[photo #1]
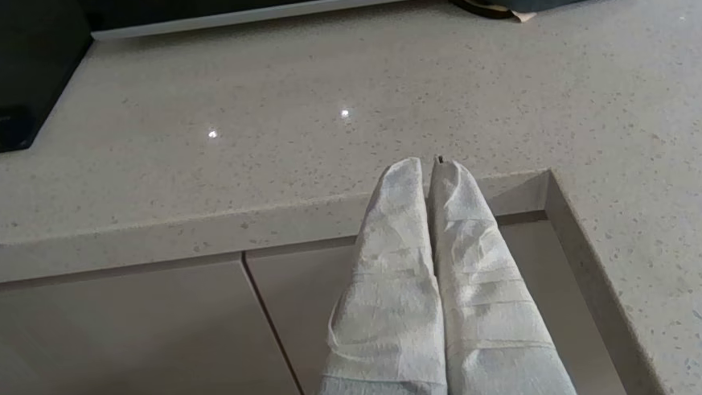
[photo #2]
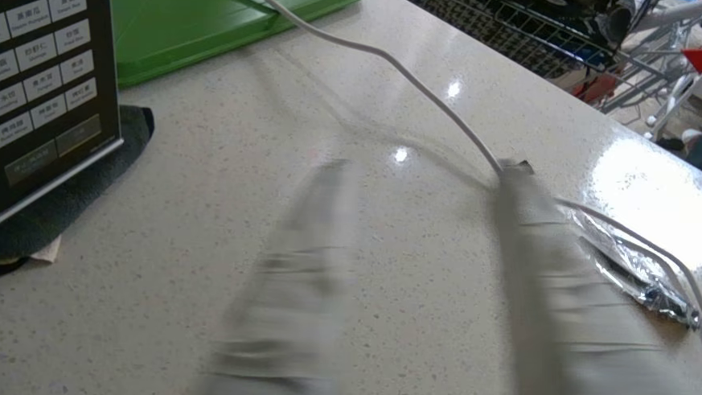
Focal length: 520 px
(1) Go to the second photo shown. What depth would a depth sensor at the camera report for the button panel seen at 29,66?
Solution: It's about 11.0 inches away.
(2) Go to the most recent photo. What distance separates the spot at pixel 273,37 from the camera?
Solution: The camera is 23.3 inches from the spot at pixel 273,37.
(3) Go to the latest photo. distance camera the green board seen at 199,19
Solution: Approximately 21.5 inches.
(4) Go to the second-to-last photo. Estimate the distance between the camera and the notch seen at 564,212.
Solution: Around 12.2 inches.
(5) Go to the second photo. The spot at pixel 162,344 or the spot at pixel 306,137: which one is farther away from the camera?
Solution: The spot at pixel 306,137.
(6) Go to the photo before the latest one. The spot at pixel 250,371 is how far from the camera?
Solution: Roughly 17.4 inches from the viewpoint.
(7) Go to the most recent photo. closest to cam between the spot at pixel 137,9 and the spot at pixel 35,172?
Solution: The spot at pixel 35,172 is closer to the camera.
